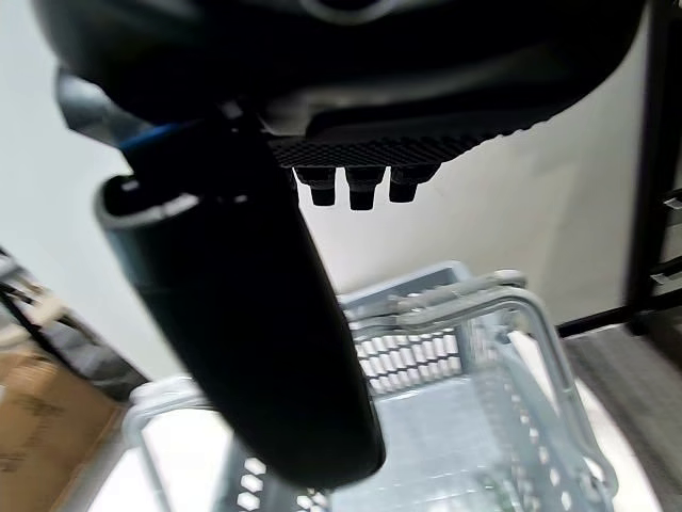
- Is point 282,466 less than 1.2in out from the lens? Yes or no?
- No
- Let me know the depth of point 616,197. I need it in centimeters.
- 64.8cm
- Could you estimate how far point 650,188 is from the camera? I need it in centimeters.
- 58.5cm
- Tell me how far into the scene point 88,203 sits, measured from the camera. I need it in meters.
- 0.607m
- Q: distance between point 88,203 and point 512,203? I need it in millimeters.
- 811mm
